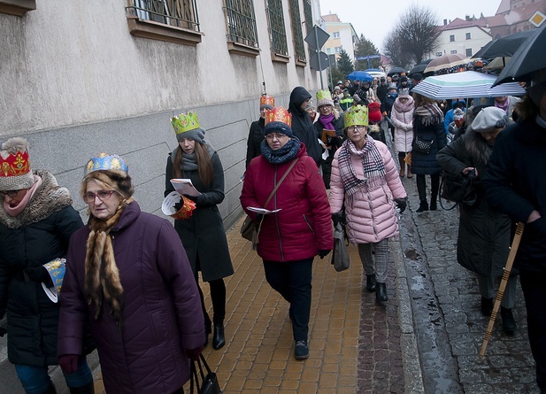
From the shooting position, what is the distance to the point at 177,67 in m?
7.04

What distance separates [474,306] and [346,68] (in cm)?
4938

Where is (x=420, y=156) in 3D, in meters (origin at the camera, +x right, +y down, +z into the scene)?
(2.20, -0.61, 8.38)

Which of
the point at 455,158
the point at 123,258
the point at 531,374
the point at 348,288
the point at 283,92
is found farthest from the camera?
the point at 283,92

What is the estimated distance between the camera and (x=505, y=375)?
155 inches

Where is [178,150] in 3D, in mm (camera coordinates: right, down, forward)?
(-755, -367, 4440)

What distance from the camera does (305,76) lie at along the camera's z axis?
62.4 ft

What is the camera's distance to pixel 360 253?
543 centimetres

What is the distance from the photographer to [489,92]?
674 cm

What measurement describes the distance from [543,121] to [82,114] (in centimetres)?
355

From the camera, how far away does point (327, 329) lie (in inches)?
190

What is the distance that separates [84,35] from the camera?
193 inches

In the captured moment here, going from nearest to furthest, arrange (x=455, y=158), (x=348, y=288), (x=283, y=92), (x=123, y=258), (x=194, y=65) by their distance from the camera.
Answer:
(x=123, y=258)
(x=455, y=158)
(x=348, y=288)
(x=194, y=65)
(x=283, y=92)

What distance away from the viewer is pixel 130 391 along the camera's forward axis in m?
2.71

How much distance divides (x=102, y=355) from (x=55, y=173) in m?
1.81

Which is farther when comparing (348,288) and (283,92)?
(283,92)

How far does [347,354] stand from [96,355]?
6.47 ft

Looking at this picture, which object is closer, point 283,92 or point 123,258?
point 123,258

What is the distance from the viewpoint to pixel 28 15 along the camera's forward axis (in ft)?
13.5

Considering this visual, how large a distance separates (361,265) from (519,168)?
3.22 meters

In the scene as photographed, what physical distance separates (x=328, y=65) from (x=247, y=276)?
908 cm

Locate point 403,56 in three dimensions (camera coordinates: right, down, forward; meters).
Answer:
(16.55, -17.79, 70.85)

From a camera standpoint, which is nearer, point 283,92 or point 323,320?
point 323,320
